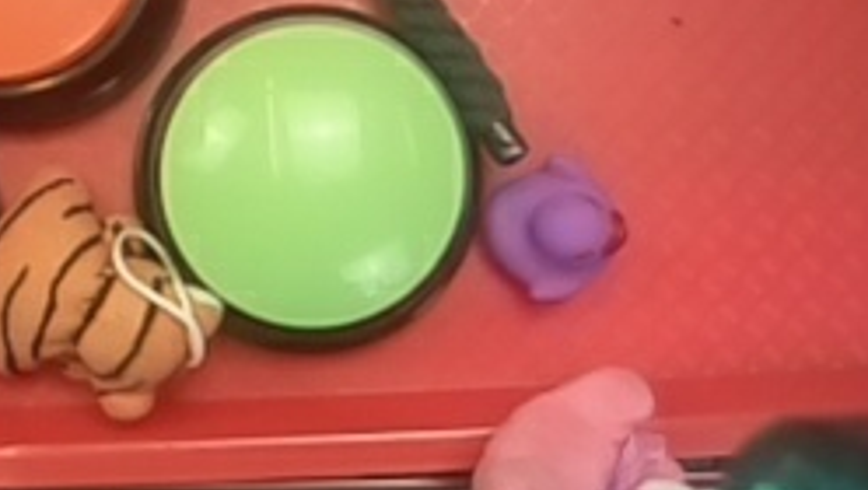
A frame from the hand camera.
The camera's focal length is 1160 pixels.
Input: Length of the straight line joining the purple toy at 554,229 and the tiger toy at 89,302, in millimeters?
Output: Approx. 115 mm
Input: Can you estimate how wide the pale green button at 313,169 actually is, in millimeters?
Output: Approx. 74 mm
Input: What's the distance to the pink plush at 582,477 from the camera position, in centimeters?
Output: Approx. 27.0 cm
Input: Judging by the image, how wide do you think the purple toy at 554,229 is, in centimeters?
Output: Approx. 3.3 cm
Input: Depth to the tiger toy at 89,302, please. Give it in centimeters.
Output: Approx. 27.5 cm
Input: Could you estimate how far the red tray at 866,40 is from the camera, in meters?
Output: Approx. 0.303 m
